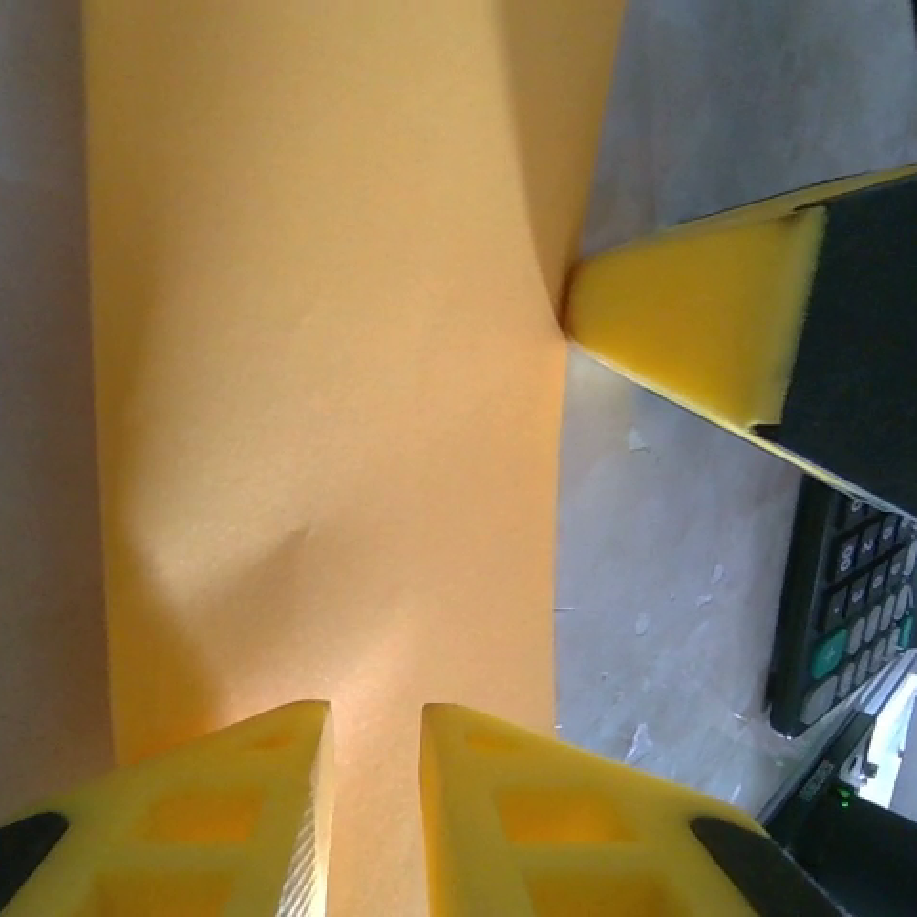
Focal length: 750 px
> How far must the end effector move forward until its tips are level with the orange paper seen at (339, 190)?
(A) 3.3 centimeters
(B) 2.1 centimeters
(A) 3.3 centimeters
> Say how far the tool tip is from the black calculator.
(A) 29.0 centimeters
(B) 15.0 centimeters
(A) 29.0 centimeters
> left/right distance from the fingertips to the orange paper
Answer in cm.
left by 0.5 centimeters
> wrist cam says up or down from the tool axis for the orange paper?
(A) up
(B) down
(A) up
